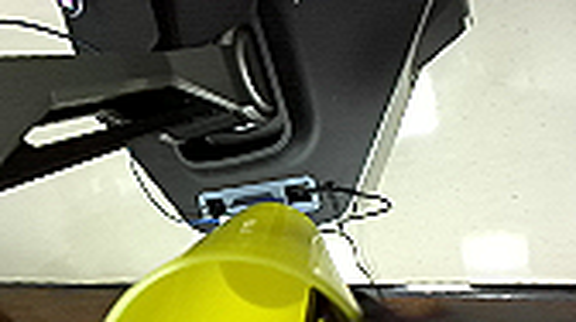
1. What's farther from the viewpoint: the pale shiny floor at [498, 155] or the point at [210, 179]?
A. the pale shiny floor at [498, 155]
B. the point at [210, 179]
A. the pale shiny floor at [498, 155]
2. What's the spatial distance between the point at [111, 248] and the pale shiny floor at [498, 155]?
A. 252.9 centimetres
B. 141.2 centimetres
B. 141.2 centimetres
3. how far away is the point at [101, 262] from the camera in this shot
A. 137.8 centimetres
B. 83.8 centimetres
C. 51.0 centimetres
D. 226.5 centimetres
A. 137.8 centimetres
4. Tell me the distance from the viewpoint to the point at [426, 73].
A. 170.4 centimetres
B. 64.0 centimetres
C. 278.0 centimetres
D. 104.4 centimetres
B. 64.0 centimetres
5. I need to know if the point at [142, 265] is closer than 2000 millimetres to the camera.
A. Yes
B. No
A. Yes
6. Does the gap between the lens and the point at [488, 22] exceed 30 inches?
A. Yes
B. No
B. No
